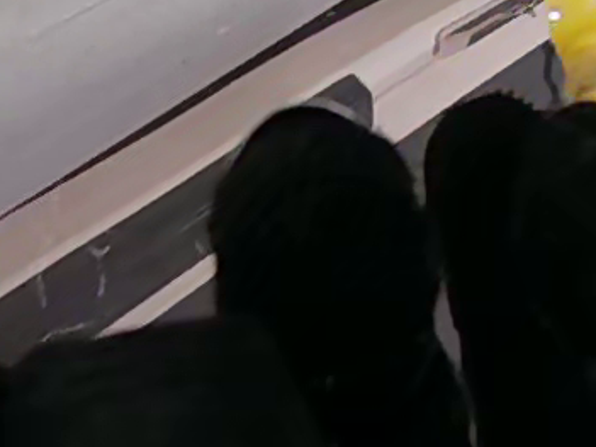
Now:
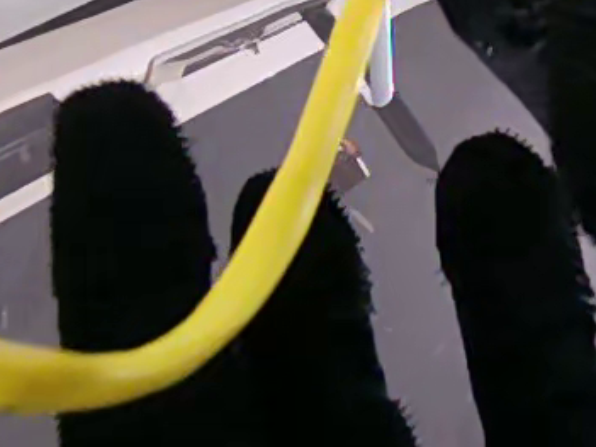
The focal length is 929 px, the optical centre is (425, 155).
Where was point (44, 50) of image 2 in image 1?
[349, 27]
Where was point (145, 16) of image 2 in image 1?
out of view
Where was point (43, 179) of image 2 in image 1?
hidden
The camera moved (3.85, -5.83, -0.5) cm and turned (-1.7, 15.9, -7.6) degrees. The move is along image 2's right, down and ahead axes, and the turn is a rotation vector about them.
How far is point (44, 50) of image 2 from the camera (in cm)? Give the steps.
In image 1: (349, 27)
Lens distortion: small
Without the rotation = (349, 27) rotated by (1.7, -15.9, 7.6) degrees = (97, -38)
Shift in y = -38 - 50 = -88 px
Pixels from centre = -38 - 155 = -193 px
Depth = (focal length * move down - pixels from centre * move ahead) / shift = (929 * (-5.83) - (-193) * (-0.5)) / (-88) = (-5416.07 - 96.5) / (-88) = -5512.57 / (-88) = 62.6 cm
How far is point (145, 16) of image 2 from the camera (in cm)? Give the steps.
In image 1: out of view, so can't triangulate
Depth ≈ 71.0 cm
